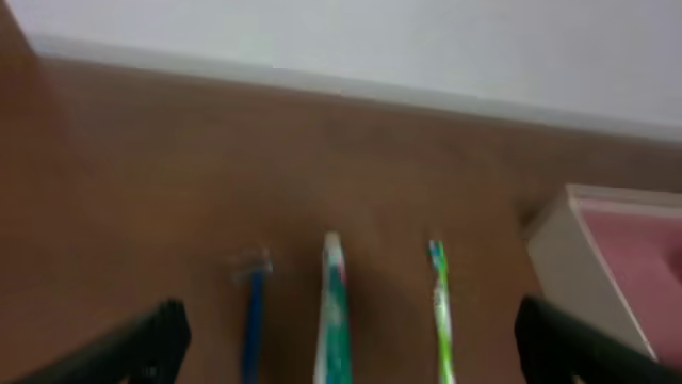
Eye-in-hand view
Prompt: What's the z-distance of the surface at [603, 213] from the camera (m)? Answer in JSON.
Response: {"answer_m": 0.389}

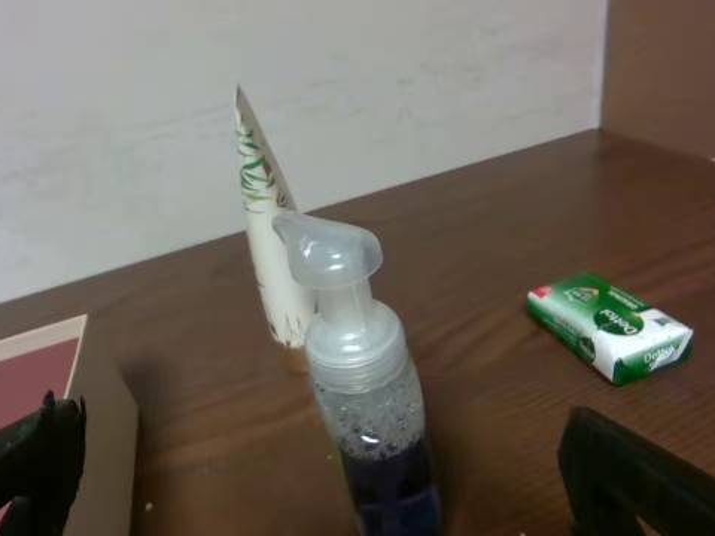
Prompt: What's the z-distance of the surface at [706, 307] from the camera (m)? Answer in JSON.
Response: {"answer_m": 0.362}

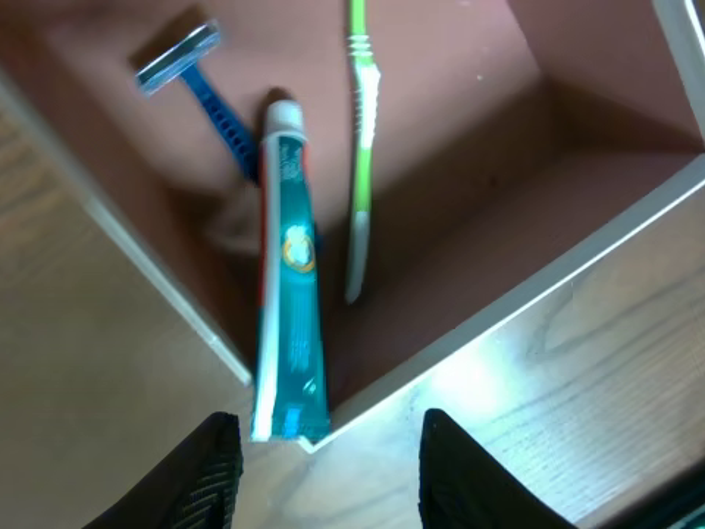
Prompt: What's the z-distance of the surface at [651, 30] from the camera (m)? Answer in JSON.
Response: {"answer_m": 0.178}

